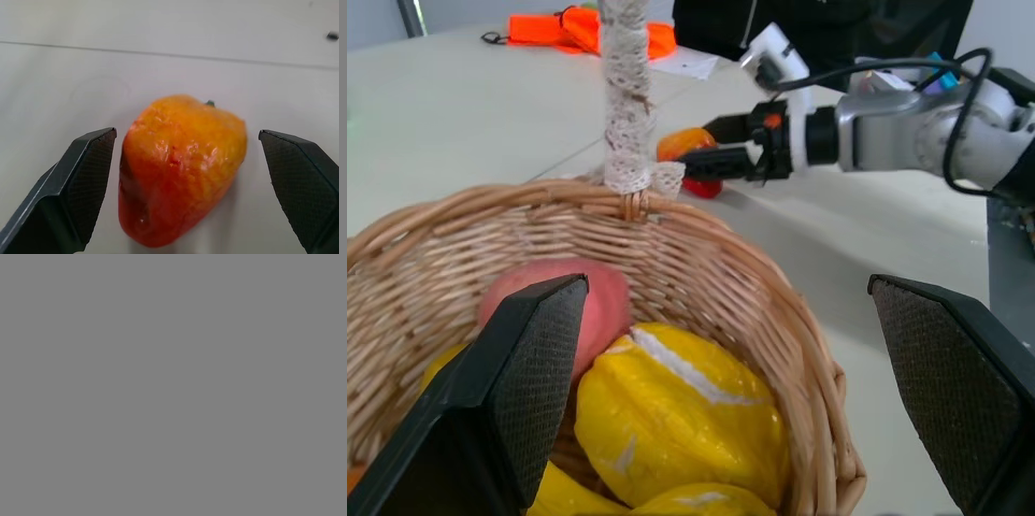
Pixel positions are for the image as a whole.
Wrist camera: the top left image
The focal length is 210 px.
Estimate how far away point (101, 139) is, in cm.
8.1
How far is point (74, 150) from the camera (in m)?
0.070
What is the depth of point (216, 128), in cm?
9.0
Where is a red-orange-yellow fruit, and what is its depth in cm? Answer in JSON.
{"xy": [183, 169], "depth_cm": 7.7}
